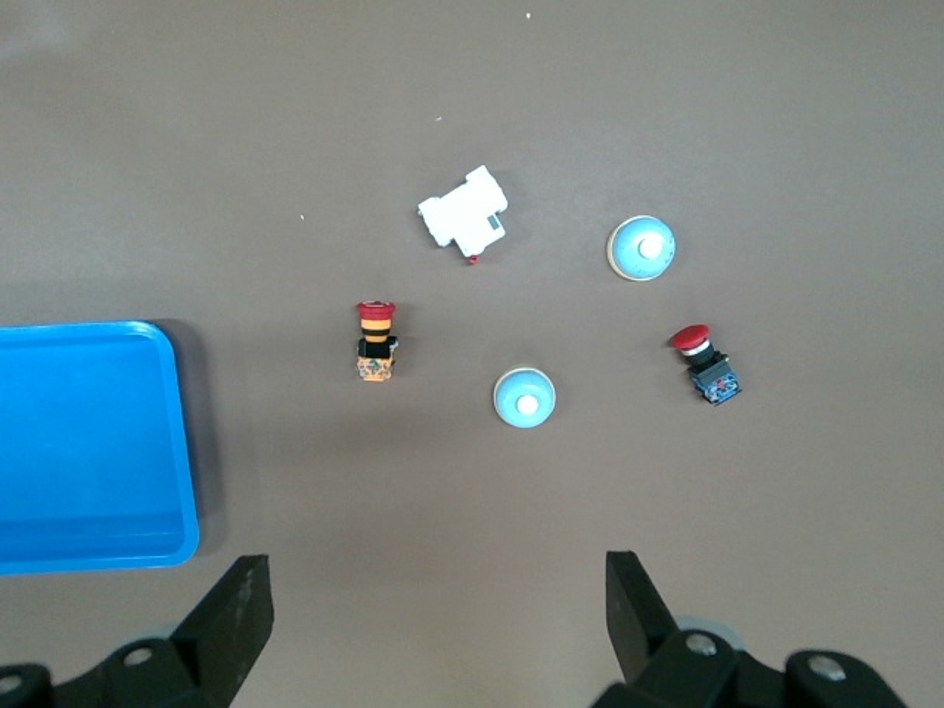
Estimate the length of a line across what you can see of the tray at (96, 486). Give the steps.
Actual size ≈ 26.0 cm
Edge pixels: (88, 323), (100, 567)
Apparent size = √((100 - 88)² + (567 - 323)²) = 244 px
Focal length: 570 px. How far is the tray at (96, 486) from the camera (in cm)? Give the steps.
Depth = focal length × actual size / apparent size = 570 × 26.0 / 244 = 60.7 cm
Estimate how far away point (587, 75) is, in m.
0.550
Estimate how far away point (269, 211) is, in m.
0.572
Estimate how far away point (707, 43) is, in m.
0.544
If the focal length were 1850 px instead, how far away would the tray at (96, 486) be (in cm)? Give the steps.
Depth = focal length × actual size / apparent size = 1850 × 26.0 / 244 = 197.1 cm
